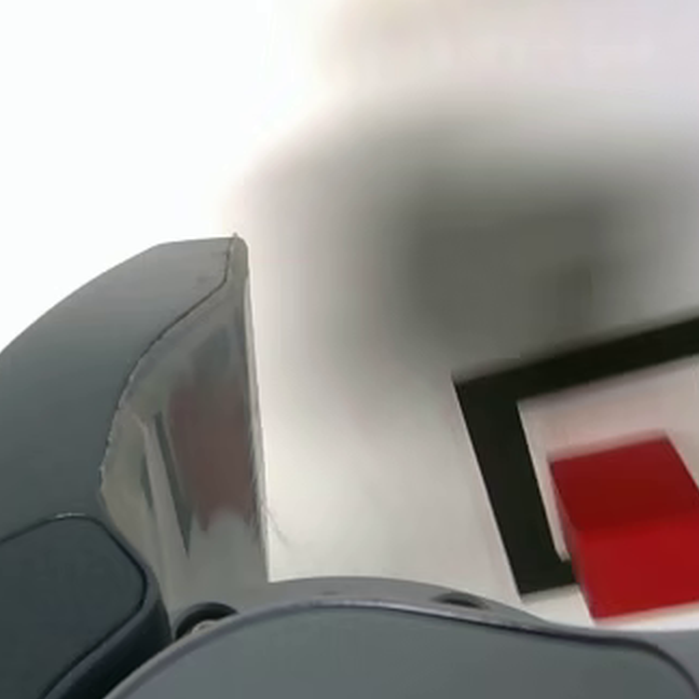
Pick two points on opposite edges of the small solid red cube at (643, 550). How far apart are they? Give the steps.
True span ~ 5.3 cm
Edge pixels: (622, 446), (655, 607)
Span in pixels = sqrt((655 - 622)**2 + (607 - 446)**2) = 164 px
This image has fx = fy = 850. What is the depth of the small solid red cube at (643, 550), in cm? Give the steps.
Distance from the camera = focal length * true span / span in pixels = 850 * 5.3 / 164 = 27.5 cm
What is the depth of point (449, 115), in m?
0.239
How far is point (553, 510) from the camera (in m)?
0.303
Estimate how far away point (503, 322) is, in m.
0.269
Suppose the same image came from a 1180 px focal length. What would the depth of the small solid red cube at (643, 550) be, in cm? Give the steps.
Distance from the camera = focal length * true span / span in pixels = 1180 * 5.3 / 164 = 38.1 cm
